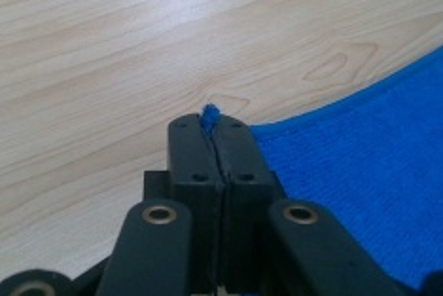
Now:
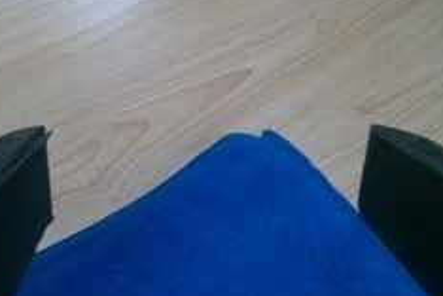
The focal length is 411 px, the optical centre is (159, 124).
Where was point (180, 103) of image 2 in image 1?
[397, 33]
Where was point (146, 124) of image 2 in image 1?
[376, 45]
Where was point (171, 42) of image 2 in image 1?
out of view
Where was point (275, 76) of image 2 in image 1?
out of view
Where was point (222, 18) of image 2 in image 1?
out of view
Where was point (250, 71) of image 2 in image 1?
out of view
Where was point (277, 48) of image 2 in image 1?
out of view
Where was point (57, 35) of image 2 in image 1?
out of view
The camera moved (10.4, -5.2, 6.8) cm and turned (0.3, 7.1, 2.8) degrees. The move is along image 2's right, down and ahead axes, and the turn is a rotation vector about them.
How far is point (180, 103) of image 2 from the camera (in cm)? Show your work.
In image 1: (397, 33)
Lens distortion: small
With the camera's turn undone = (397, 33) rotated by (-0.3, -7.1, -2.8) degrees = (329, 31)
Disparity in x = 329 - 180 = 149 px
Pixels from centre = 329 - 159 = 170 px
Depth = (focal length × move right - pixels from centre × move ahead) / disparity = (411 × 10.4 - 170 × 6.8) / 149 = (4274.4 - 1156) / 149 = 3118.4 / 149 = 20.9 cm
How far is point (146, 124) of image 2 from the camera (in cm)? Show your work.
In image 1: (376, 45)
Lens distortion: small
With the camera's turn undone = (376, 45) rotated by (-0.3, -7.1, -2.8) degrees = (311, 43)
Disparity in x = 311 - 146 = 165 px
Pixels from centre = 311 - 159 = 152 px
Depth = (focal length × move right - pixels from centre × move ahead) / disparity = (411 × 10.4 - 152 × 6.8) / 165 = (4274.4 - 1033.6) / 165 = 3240.8 / 165 = 19.6 cm
